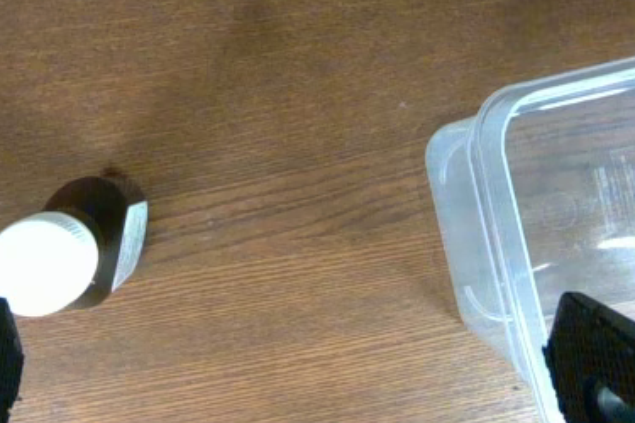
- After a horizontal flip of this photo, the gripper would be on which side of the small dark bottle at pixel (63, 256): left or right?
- left
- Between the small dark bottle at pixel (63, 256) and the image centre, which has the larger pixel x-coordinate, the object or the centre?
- the centre
